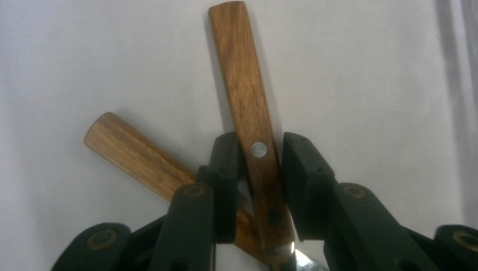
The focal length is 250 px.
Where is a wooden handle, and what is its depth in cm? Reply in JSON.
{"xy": [228, 14], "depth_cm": 8.5}
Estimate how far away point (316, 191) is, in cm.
6.8
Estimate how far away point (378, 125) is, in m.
0.116
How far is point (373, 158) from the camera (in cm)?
11.7
